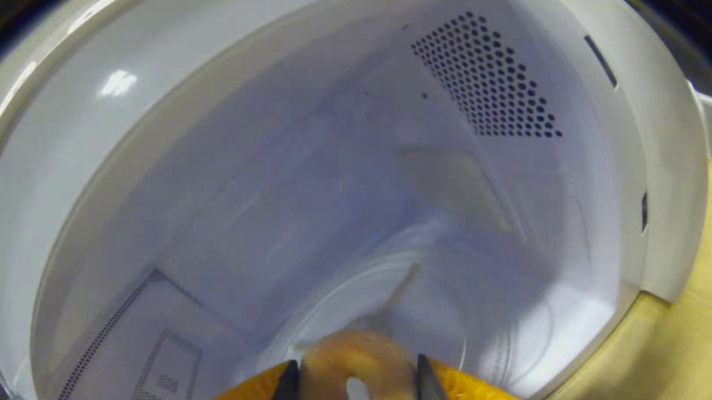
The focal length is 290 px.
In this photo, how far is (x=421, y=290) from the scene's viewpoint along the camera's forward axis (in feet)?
0.625

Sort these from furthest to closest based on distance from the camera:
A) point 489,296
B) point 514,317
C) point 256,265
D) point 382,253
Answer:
point 382,253, point 256,265, point 489,296, point 514,317

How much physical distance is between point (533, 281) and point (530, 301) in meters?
0.016

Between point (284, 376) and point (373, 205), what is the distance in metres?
0.179

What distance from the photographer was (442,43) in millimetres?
93

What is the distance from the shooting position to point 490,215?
16.5cm

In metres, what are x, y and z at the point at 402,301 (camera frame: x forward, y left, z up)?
(0.192, -0.035, -0.085)

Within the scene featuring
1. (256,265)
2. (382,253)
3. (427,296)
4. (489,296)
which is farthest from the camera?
(382,253)

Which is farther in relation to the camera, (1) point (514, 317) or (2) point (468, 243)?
(2) point (468, 243)

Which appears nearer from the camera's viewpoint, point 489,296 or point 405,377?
point 405,377

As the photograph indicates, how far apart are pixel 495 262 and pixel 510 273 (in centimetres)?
1.6

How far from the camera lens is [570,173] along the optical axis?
87 mm

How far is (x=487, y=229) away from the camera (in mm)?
180

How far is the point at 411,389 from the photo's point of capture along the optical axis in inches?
4.13

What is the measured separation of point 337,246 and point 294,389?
158 mm

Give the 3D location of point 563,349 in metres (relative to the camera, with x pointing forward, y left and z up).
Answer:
(0.096, -0.110, -0.082)

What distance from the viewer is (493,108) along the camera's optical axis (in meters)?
0.101

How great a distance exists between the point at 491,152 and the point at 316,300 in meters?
0.200

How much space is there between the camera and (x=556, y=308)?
0.389ft

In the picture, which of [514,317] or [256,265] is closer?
[514,317]

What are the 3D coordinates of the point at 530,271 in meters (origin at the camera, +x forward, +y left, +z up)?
(0.151, -0.114, -0.047)

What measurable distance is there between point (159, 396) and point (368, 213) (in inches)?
9.97

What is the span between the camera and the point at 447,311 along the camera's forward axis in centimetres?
16.4
